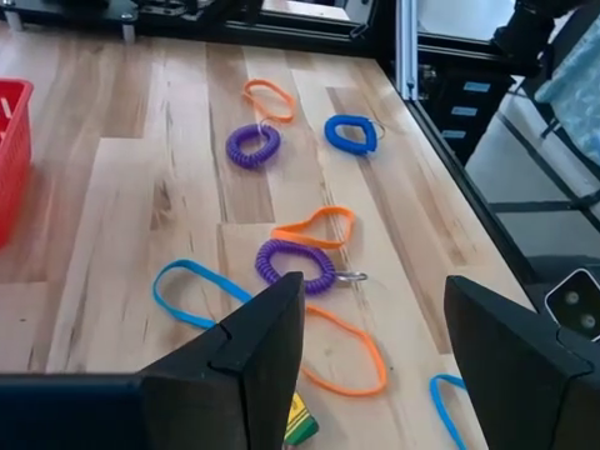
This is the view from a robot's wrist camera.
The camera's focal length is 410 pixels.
Seen from the camera, the spot at pixel (101, 168) lies at a depth of 0.33 meters.
Between the spot at pixel (564, 155) and the spot at pixel (484, 180), the one closer to the camera is the spot at pixel (484, 180).
Going straight from the spot at pixel (499, 394) to the spot at pixel (531, 261) covers 0.29 meters.
The distance from the camera to the spot at pixel (531, 261) is 0.32 meters.
